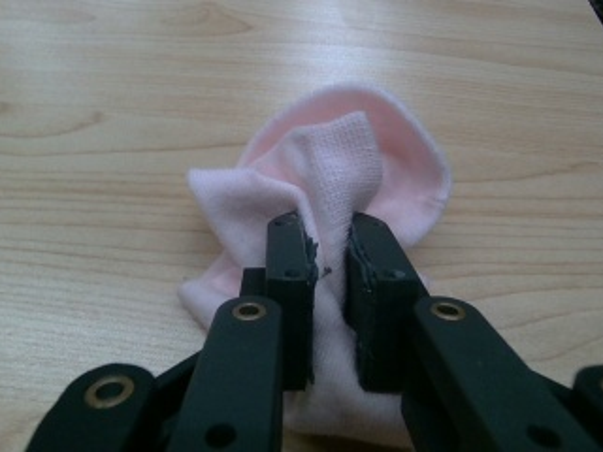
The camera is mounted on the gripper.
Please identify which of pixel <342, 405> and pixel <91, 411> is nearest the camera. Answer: Pixel <91, 411>
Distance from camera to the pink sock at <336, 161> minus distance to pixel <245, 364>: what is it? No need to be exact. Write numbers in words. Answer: Thirty-six millimetres
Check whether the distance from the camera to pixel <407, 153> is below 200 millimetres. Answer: Yes
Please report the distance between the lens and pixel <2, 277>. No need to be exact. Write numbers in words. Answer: One hundred nine millimetres
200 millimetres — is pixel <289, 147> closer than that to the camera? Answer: Yes
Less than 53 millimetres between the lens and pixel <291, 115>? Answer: No
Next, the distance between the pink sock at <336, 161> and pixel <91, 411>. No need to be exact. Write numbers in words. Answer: Sixty-six millimetres
